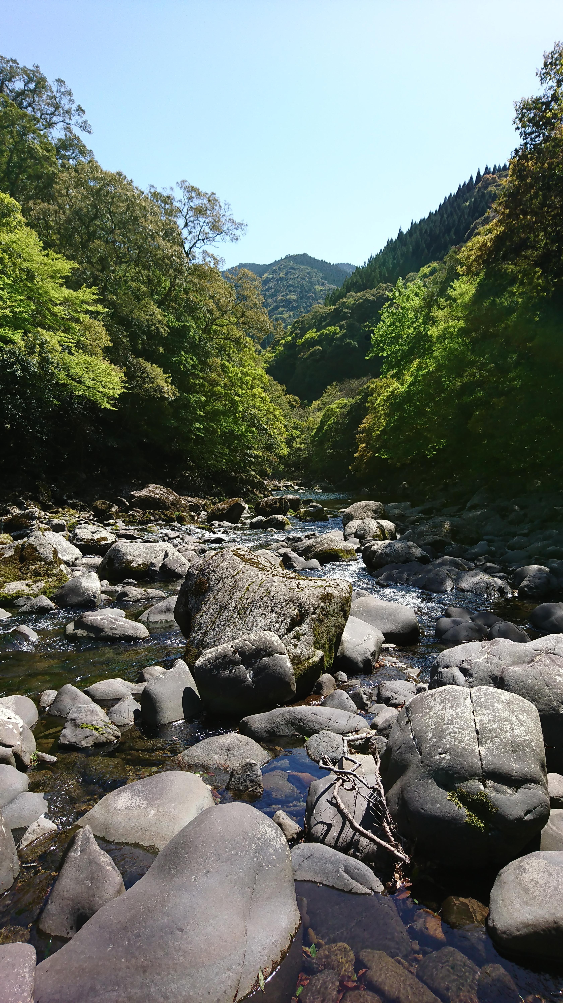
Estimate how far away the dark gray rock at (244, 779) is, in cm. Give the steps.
Edge pixels: (226, 785), (263, 785)
Actual size ~ 29.1 cm
Apparent size = 263 - 226 = 37 px
Focal length ~ 500 px
Depth = focal length * actual size / apparent size = 500 * 29.1 / 37 = 393.2 cm
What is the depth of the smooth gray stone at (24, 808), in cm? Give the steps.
Edge pixels: (5, 823), (43, 793)
Actual size ~ 35.0 cm
Apparent size = sqrt((43 - 5)**2 + (823 - 793)**2) = 48 px
Depth = focal length * actual size / apparent size = 500 * 35.0 / 48 = 364.6 cm
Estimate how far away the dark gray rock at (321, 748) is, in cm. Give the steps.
Edge pixels: (304, 746), (343, 746)
Actual size ~ 34.5 cm
Apparent size = 343 - 304 = 39 px
Depth = focal length * actual size / apparent size = 500 * 34.5 / 39 = 442.3 cm
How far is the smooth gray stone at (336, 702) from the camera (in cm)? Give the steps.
Edge pixels: (320, 702), (357, 711)
Actual size ~ 40.8 cm
Apparent size = sqrt((357 - 320)**2 + (711 - 702)**2) = 38 px
Depth = focal length * actual size / apparent size = 500 * 40.8 / 38 = 536.8 cm
